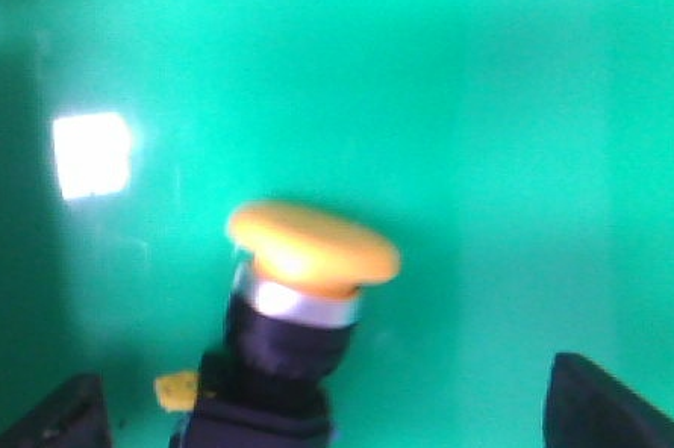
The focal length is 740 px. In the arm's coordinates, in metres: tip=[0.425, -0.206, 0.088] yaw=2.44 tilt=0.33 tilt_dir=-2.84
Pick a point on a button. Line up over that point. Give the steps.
Button: at (282, 374)
Spot straight below the gripper: (305, 359)
Gap right in the image ≈ -0.005 m
Gap up in the image ≈ -0.003 m
Image right, in the arm's axes = (cos(yaw), sin(yaw)) = (cos(2.44), sin(2.44)) = (-0.764, 0.645)
Image up, in the arm's axes = (-sin(yaw), cos(yaw)) = (-0.645, -0.764)
Move = gap right * image right + gap up * image up = -0.005 * (-0.764, 0.645) + (-0.003) * (-0.645, -0.764) = (0.006, -0.001) m
Goal = tip + move = (0.425, -0.206) + (0.006, -0.001) = (0.431, -0.207) m
Distance to move = sqrt(0.006^2 + (-0.001)^2) = 0.006 m
Lined up before the move (within 0.02 m)? 0.006 < 0.02, so yes
